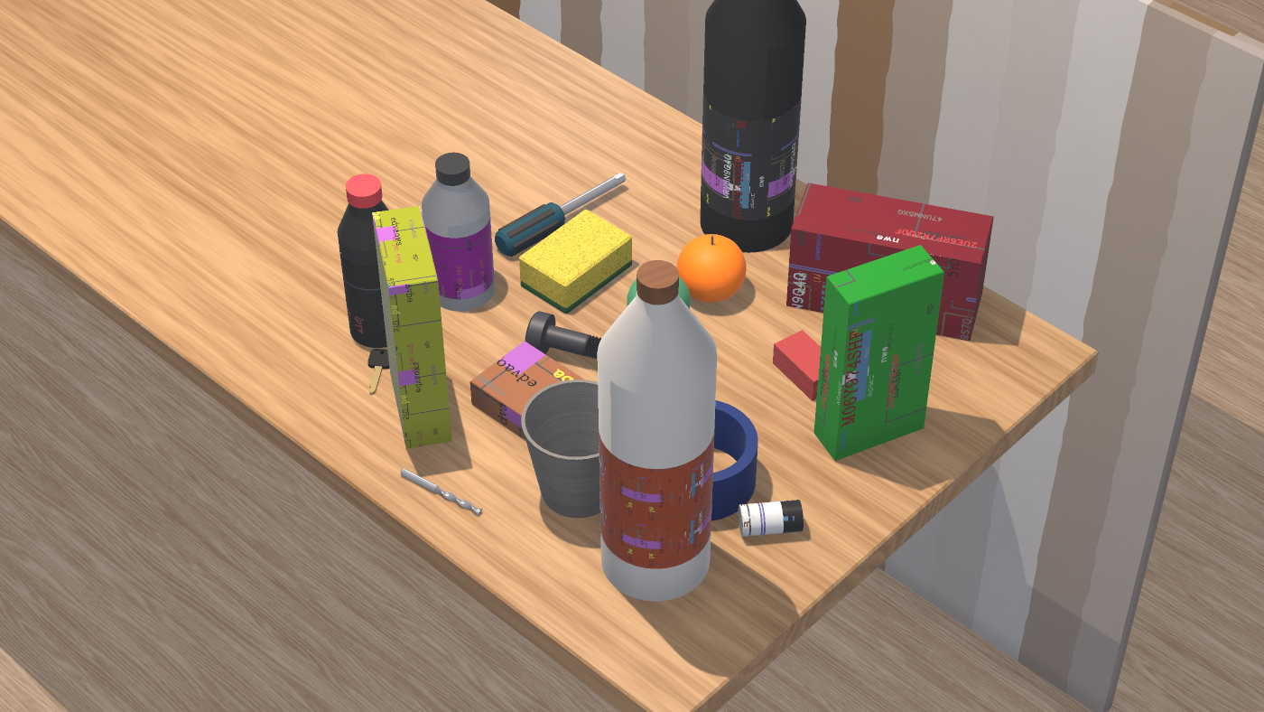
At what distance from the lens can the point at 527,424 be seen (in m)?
1.771

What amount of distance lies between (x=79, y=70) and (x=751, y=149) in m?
0.739

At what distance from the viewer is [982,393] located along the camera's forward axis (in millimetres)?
1901

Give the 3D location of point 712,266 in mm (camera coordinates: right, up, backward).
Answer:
(72, 80, -1943)

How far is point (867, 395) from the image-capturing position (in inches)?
70.99

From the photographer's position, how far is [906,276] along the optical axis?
173.8cm

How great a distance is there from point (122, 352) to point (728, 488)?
1.409 m

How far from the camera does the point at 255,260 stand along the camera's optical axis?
2026 mm

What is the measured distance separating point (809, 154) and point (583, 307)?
476 millimetres

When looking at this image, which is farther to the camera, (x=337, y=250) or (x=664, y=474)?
(x=337, y=250)

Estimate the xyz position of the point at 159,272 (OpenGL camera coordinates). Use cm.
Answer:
(-43.6, 7.7, -201.5)

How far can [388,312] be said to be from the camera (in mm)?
1780

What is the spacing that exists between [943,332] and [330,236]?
22.70 inches

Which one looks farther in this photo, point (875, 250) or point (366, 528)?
point (366, 528)

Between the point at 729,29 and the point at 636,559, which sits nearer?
the point at 636,559

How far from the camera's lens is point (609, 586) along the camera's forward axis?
174.7cm

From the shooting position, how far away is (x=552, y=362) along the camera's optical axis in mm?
1887
